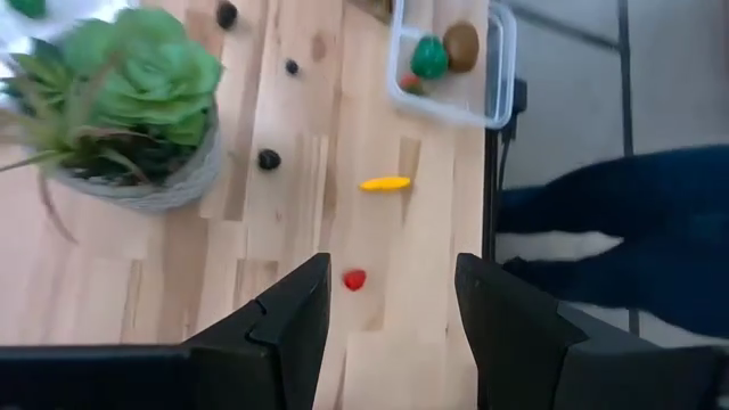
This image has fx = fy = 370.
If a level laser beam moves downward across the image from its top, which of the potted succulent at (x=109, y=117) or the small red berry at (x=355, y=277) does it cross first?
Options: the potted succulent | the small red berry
the potted succulent
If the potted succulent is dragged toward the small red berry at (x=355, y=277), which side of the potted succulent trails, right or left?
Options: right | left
left
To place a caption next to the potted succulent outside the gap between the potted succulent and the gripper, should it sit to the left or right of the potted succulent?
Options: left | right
left
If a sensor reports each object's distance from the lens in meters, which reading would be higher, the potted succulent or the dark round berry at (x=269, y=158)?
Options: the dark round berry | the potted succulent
the dark round berry
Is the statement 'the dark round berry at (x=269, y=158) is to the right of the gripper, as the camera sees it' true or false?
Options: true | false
false
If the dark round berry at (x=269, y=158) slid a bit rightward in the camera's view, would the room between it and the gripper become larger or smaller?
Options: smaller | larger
smaller
